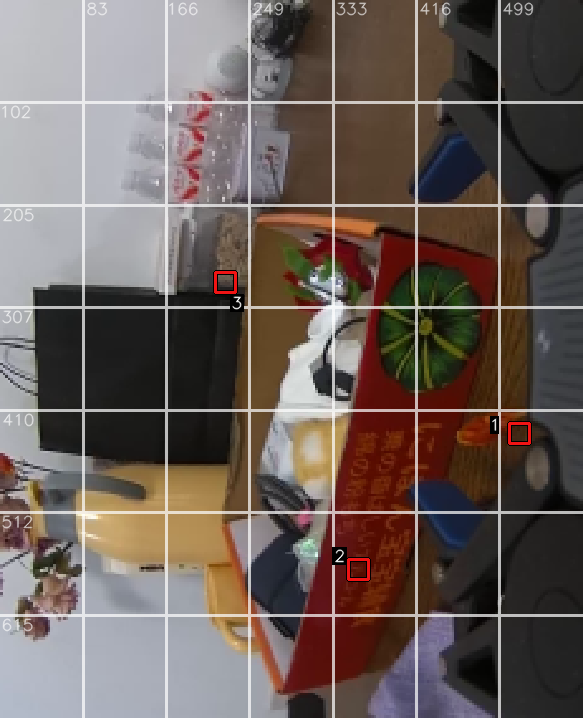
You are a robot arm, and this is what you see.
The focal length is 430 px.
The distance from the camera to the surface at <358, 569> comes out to 221 millimetres.
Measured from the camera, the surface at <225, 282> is 579 millimetres away.
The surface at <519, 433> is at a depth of 175 millimetres.
